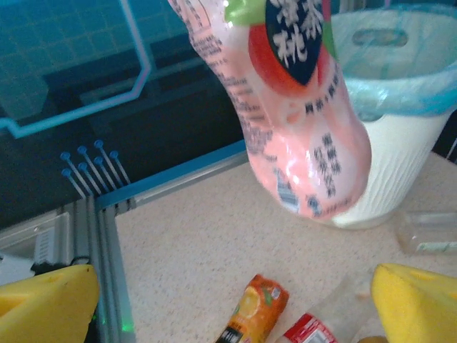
Input: Pushing the pink-labelled bottle at (x=335, y=319) rightward: does that bring it nearer the image centre?
Output: no
Input: Is it correct to say that the pink-labelled bottle at (x=335, y=319) sits nearer to the camera than the pink bottle at (x=268, y=49)?
Output: no
Input: A list sorted from nearest to farthest from the camera puts the pink-labelled bottle at (x=335, y=319) before the pink bottle at (x=268, y=49). Is that order correct or wrong?
Output: wrong
